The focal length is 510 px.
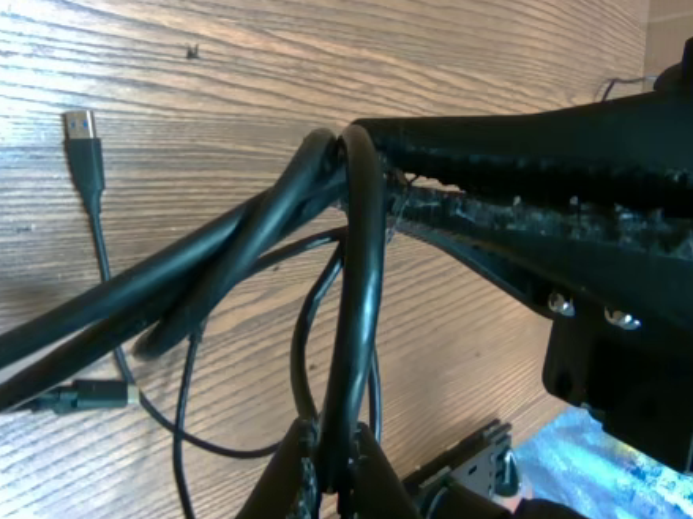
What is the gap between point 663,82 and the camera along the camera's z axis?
147 millimetres

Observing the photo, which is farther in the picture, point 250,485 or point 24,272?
point 250,485

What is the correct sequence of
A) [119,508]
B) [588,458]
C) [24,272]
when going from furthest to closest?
[588,458], [119,508], [24,272]

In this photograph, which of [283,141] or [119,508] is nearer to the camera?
[119,508]

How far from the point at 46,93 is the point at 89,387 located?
0.462 feet

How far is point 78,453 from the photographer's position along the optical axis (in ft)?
0.86

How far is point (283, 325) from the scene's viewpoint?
35.1 cm

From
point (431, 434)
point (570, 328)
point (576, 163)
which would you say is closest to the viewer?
point (576, 163)

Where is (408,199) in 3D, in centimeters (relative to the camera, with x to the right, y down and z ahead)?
(1.2, -1.1, 9.7)

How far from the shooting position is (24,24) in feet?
0.74

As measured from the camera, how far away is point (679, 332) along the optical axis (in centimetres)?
8.8

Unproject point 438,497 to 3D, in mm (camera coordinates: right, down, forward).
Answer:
(80, 208, 446)

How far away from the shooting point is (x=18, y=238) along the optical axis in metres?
0.23

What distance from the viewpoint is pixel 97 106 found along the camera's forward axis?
0.822ft

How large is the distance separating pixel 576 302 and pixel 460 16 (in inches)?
15.58

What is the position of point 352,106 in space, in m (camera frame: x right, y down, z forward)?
(0.005, -0.111, 0.372)

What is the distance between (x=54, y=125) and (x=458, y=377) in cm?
41.6

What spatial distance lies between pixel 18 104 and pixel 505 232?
23.0 centimetres

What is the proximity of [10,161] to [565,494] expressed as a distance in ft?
3.49

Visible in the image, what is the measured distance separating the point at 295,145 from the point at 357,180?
0.26 meters

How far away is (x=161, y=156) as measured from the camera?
0.28 meters

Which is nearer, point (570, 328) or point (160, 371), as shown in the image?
point (570, 328)

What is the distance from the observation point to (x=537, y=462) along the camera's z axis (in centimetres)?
101.6
